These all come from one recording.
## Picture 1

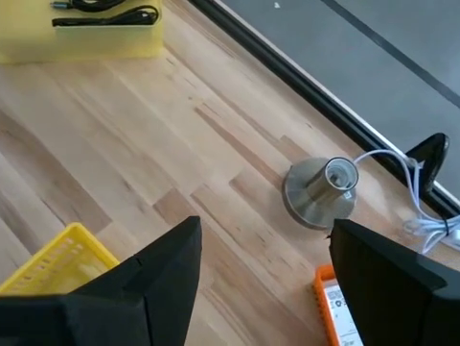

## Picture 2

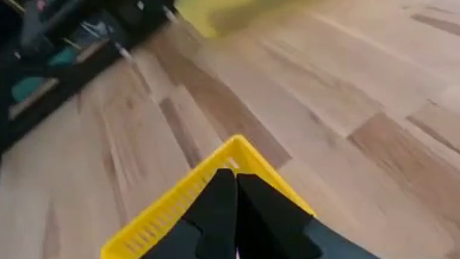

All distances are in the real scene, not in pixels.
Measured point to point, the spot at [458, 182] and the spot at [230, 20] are 37.3 cm apart.
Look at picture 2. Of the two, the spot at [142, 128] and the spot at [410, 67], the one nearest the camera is the spot at [410, 67].
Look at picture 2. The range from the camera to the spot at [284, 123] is 39.6 cm.
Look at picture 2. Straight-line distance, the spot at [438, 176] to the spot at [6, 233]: 54.3 cm.
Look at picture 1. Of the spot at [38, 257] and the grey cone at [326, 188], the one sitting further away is the grey cone at [326, 188].
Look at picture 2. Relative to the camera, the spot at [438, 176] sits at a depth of 28.7 cm.
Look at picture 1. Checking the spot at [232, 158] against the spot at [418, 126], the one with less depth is the spot at [232, 158].
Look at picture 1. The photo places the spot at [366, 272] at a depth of 7.8 cm.
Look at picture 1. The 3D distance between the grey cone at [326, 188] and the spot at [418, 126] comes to 151.2 cm.
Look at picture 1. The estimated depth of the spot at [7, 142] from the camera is 40.9 cm.
